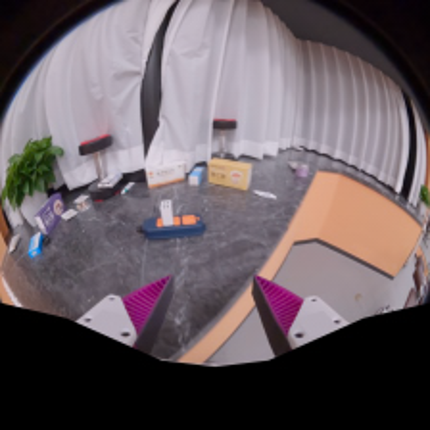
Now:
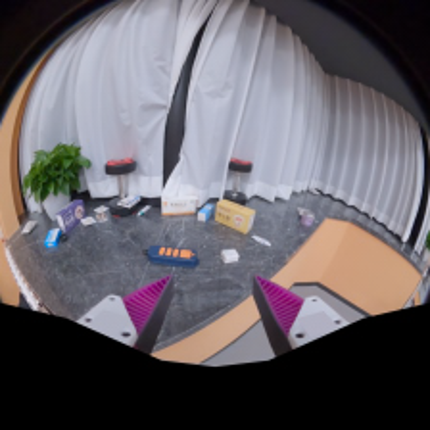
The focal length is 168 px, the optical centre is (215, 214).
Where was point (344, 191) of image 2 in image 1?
[328, 145]
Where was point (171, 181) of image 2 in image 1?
[153, 149]
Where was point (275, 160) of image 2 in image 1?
[259, 116]
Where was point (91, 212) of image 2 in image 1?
[70, 204]
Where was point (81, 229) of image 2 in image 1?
[63, 225]
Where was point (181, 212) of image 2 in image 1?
[169, 180]
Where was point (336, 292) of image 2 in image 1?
[337, 247]
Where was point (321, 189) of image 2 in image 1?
[304, 145]
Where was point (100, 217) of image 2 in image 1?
[82, 207]
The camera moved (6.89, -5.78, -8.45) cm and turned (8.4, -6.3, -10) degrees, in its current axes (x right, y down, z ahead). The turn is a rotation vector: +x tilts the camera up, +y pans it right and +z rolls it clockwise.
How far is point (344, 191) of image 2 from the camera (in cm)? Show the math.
Match in image 1: (328, 145)
Lens distortion: too large to triangulate
Estimated depth ~ 147.3 cm
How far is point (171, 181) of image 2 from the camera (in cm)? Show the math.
Match in image 1: (153, 149)
Lens distortion: too large to triangulate
Estimated depth ~ 82.7 cm
